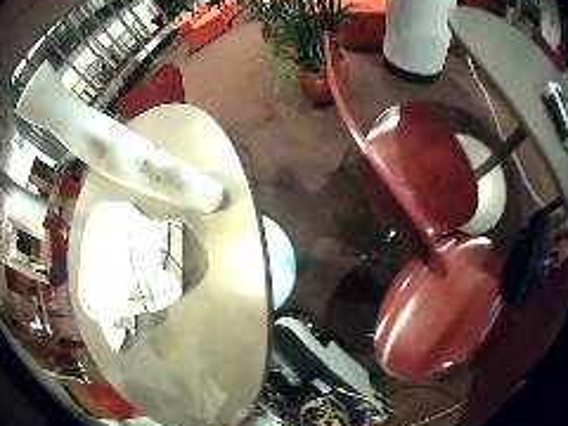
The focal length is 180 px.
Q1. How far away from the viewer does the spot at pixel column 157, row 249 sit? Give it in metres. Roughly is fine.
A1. 0.25 m.

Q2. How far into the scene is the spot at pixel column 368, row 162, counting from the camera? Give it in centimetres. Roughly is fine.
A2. 20 cm.

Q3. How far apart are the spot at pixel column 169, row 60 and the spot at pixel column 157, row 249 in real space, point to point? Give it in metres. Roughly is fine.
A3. 5.14 m.

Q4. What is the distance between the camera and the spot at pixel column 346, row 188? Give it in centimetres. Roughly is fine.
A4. 102 cm.

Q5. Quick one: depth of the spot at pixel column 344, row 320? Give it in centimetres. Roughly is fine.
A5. 87 cm.

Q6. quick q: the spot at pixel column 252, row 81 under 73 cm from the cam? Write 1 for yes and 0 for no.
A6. 0

